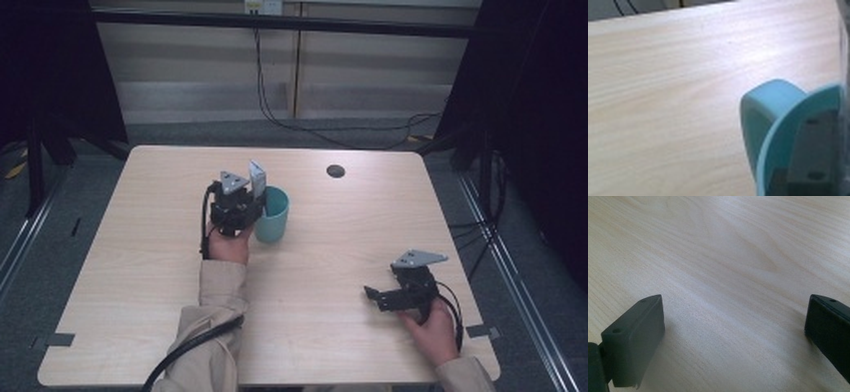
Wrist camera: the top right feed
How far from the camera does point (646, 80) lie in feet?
1.020

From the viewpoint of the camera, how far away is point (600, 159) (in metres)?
0.262

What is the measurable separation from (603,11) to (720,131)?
1.515m

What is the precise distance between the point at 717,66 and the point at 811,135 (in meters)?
0.230

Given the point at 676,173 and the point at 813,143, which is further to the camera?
the point at 676,173

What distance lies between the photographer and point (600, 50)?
0.340m

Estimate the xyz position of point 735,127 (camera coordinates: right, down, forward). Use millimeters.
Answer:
(11, 18, 271)

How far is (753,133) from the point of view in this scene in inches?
6.68

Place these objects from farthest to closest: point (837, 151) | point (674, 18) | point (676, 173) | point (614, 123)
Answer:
point (674, 18), point (614, 123), point (676, 173), point (837, 151)

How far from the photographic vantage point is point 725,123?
0.273m

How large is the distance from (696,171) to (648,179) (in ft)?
0.081

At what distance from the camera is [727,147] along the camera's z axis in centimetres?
25.9

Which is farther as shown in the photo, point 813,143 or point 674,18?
point 674,18

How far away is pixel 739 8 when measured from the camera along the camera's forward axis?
37.5 cm

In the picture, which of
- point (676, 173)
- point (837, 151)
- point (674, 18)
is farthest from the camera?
point (674, 18)

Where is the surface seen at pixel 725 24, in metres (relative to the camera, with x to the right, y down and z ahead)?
(0.007, -0.058, 0.357)

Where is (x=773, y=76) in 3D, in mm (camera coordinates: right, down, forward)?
(39, -15, 305)

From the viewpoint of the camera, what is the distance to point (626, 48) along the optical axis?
341 mm

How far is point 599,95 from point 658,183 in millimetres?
85

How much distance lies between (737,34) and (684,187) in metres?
0.148

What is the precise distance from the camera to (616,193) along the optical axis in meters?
0.243

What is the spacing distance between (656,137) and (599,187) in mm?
42
